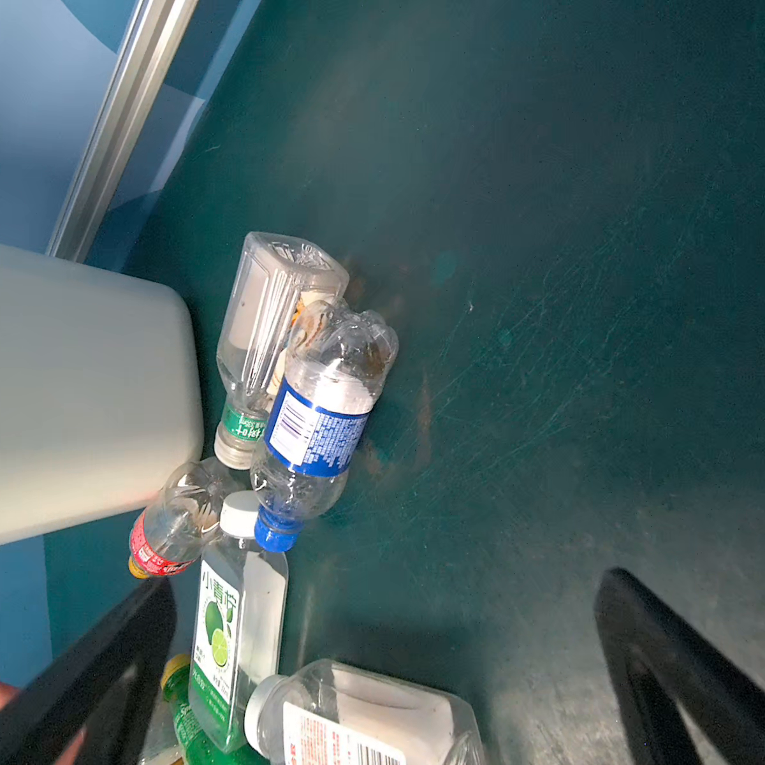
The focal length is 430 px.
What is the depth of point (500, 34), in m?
0.229
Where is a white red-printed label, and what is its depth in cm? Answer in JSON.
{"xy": [153, 564], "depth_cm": 34.9}
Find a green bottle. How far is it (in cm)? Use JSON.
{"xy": [187, 731], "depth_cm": 32.0}
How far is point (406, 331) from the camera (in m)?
0.259
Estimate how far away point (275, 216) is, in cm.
35.2
